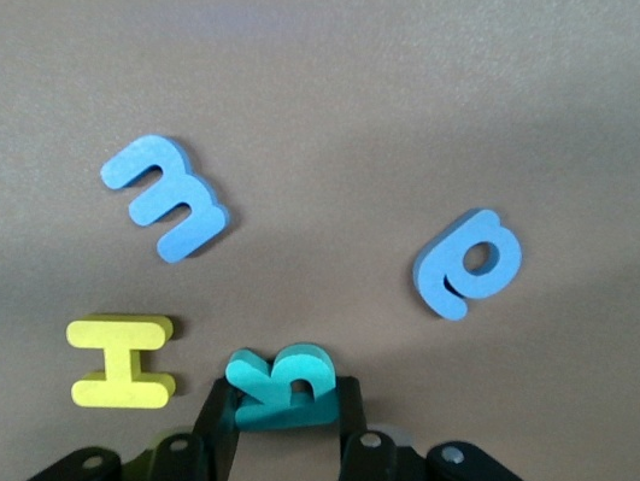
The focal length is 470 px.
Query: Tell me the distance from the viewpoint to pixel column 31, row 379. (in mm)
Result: That's 160 millimetres.
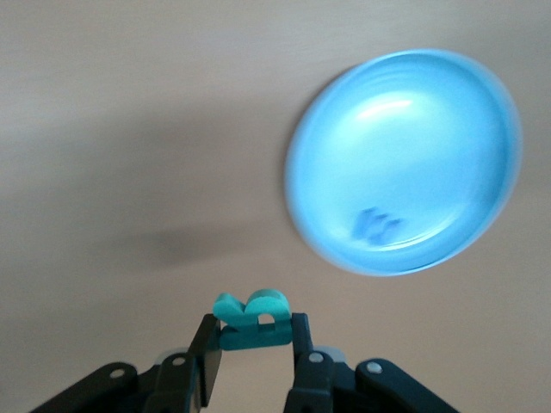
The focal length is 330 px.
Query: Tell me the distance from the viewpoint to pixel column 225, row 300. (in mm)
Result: That's 148 millimetres.
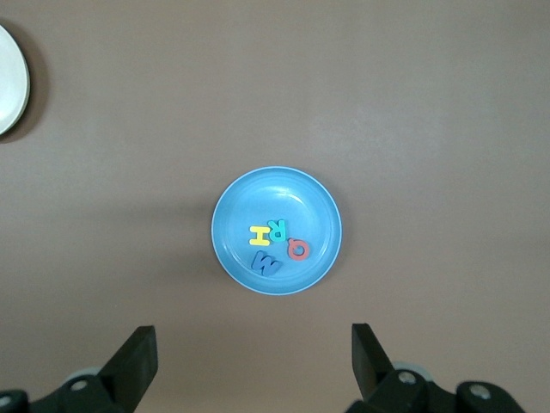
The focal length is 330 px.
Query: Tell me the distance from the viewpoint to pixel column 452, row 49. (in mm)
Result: That's 484 millimetres.
